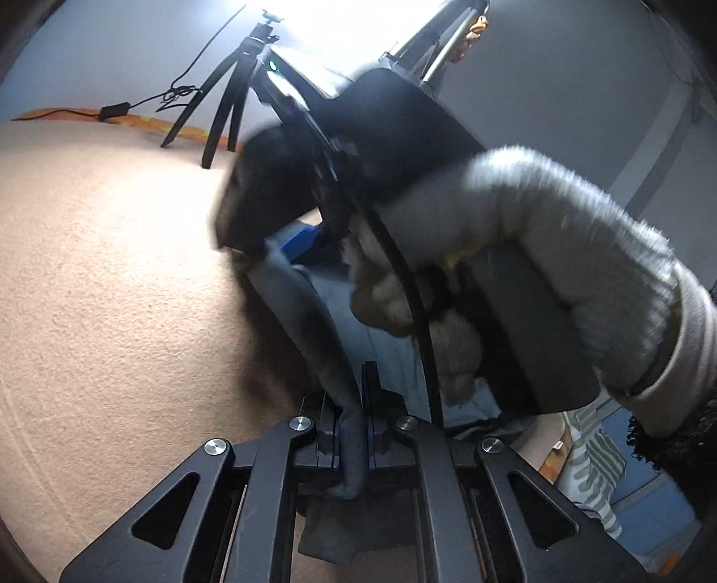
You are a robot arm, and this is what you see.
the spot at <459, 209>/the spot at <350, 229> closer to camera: spot at <459, 209>
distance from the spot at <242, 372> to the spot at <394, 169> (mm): 138
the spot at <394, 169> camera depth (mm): 70
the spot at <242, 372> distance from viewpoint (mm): 150
